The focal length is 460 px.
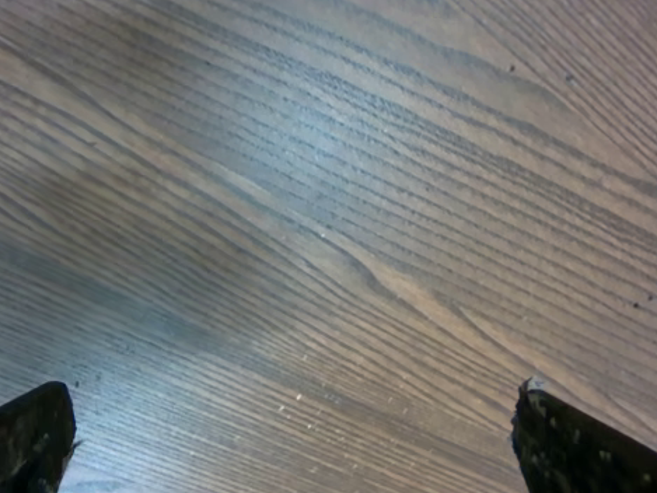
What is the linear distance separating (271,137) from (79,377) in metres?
0.143

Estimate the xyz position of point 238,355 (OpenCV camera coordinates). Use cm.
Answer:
(-4.5, 5.4, 22.6)

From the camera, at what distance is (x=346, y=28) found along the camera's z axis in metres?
0.205

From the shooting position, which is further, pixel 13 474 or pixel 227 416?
pixel 227 416

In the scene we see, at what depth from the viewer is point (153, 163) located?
0.194 m

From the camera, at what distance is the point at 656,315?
30.3 cm

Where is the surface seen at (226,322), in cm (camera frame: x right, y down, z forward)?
(-5.0, 3.7, 22.0)

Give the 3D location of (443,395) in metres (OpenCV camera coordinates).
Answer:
(0.066, 0.087, 0.268)

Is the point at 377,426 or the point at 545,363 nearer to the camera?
the point at 377,426

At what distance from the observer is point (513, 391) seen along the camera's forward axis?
0.928 ft

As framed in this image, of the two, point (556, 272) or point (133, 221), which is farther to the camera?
point (556, 272)

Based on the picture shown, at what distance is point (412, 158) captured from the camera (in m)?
0.229

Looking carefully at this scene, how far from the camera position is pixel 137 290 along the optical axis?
20.4 cm

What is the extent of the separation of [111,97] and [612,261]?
0.942 ft

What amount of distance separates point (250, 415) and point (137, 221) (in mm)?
115

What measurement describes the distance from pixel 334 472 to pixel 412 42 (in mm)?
231

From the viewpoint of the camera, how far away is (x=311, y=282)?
22.8 centimetres

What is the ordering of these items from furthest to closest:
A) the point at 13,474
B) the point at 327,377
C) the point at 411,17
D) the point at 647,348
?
the point at 647,348, the point at 327,377, the point at 411,17, the point at 13,474

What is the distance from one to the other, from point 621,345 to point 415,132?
0.200m

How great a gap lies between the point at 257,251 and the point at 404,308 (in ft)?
0.283

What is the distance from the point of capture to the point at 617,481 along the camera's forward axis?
2.69 inches

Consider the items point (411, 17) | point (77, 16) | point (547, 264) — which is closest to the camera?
point (77, 16)

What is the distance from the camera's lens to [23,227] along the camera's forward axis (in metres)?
0.184
